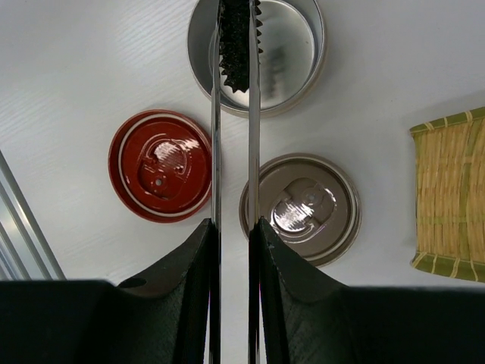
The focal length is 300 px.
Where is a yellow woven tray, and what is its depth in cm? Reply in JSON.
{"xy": [451, 197], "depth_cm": 25.5}
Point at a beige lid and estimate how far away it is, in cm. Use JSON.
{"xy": [302, 208], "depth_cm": 29.7}
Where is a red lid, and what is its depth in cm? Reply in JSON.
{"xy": [161, 166], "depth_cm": 31.5}
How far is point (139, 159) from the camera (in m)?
0.316
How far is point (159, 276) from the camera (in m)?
0.080
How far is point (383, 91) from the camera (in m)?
0.268
